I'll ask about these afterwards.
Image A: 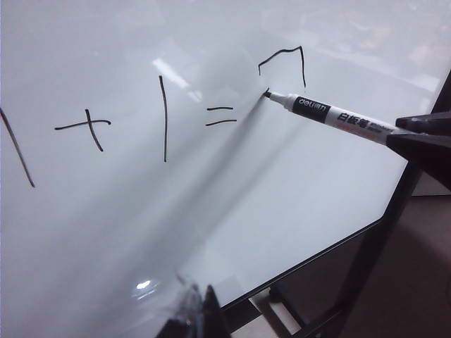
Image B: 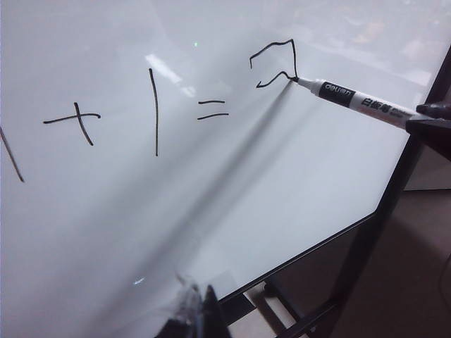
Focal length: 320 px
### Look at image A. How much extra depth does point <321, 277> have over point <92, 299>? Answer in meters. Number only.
0.987

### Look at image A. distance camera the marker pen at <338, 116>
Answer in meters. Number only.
0.238

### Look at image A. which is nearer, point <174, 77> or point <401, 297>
point <174, 77>

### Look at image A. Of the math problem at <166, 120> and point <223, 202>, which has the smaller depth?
math problem at <166, 120>

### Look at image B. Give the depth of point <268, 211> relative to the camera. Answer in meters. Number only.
0.399

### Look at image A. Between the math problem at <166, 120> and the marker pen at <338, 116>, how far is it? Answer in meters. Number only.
0.128

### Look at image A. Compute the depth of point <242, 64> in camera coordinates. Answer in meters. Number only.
0.246

